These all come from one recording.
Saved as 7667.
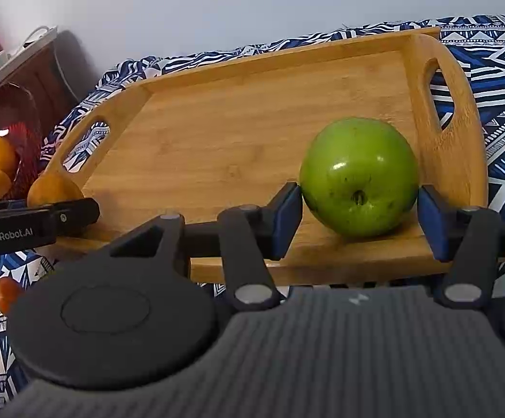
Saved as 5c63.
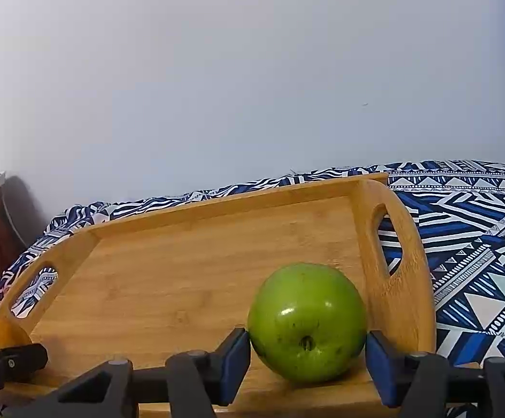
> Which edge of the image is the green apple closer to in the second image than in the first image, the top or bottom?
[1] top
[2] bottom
2
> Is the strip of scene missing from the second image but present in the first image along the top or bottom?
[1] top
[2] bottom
2
